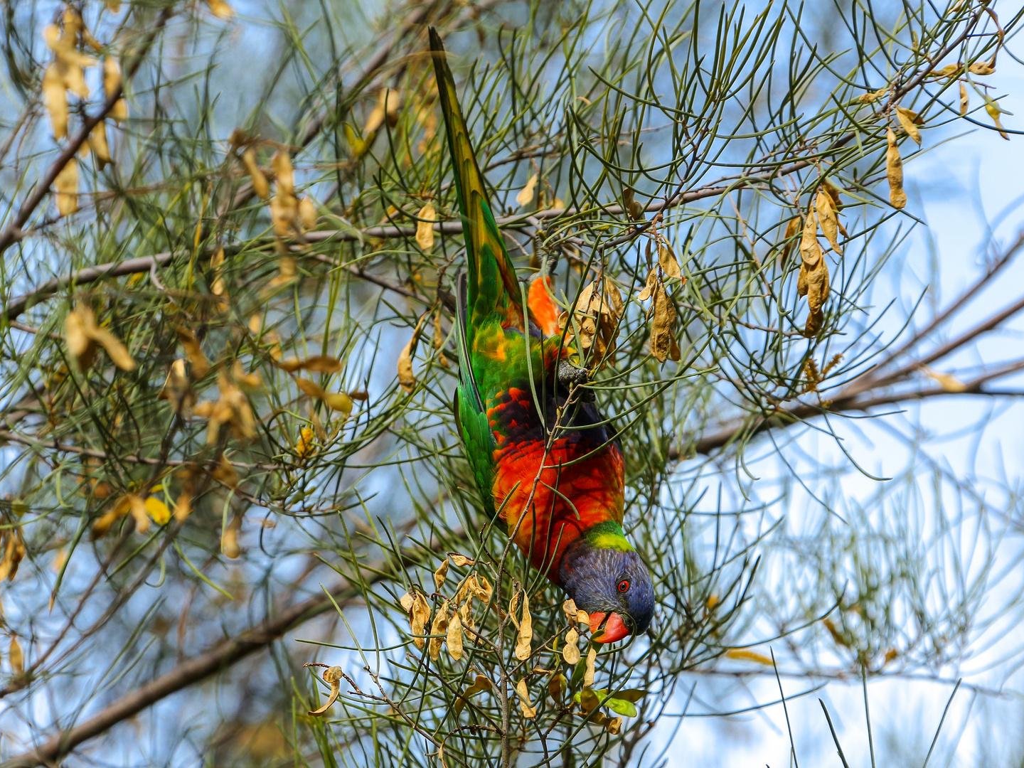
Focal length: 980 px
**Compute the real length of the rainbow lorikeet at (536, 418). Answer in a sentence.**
The physical length of the rainbow lorikeet at (536, 418) comes to roughly 0.265 meters.

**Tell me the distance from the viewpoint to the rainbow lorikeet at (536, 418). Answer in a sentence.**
The camera depth at the rainbow lorikeet at (536, 418) is 0.433 meters.

